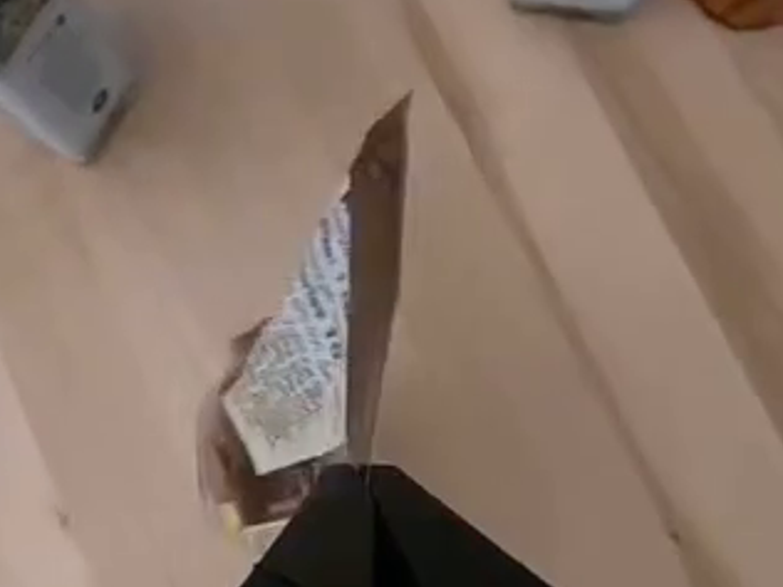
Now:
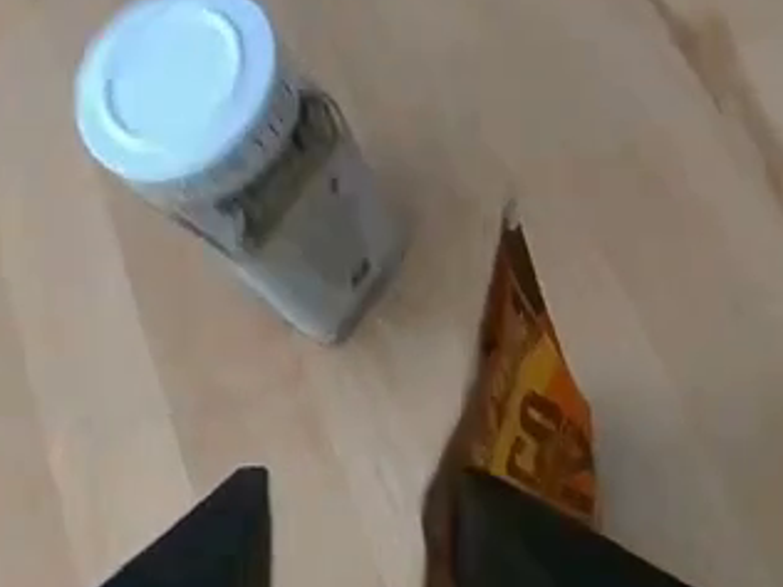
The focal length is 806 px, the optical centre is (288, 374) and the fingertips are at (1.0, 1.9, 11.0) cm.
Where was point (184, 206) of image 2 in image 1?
out of view
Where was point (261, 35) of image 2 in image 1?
out of view
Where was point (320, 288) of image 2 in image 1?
[64, 111]
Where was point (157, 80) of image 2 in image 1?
out of view
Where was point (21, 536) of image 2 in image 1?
out of view
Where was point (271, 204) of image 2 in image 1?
[7, 33]
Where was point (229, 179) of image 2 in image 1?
out of view
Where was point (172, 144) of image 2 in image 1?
out of view
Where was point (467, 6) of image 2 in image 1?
out of view
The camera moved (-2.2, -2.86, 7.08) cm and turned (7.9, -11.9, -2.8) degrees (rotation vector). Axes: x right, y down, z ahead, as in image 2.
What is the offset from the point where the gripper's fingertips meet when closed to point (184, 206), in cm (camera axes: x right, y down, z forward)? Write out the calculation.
Match in image 1: out of view, so can't triangulate
Depth by eye ≈ 16.3 cm
Right of the camera = (x - centre x) × depth / focal length = (184 - 288) × 16.3 / 806 = -2.1 cm
Down from the camera = (y - centre y) × depth / focal length = (206 - 374) × 16.3 / 806 = -3.4 cm
Offset = (right, down, depth) - fingertips = (-2.1, -3.4, 16.3) - (1.0, 1.9, 11.0) = (-3.1, -5.3, 5.3) cm
Between the fingers? no
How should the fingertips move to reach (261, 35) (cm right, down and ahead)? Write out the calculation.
Match in image 1: out of view, so can't triangulate
Depth by eye ≈ 15.5 cm
Right of the camera = (x - centre x) × depth / focal length = (261 - 288) × 15.5 / 806 = -0.5 cm
Down from the camera = (y - centre y) × depth / focal length = (35 - 374) × 15.5 / 806 = -6.5 cm
Offset = (right, down, depth) - fingertips = (-0.5, -6.5, 15.5) - (1.0, 1.9, 11.0) = (-1.5, -8.4, 4.5) cm
Between the fingers? no
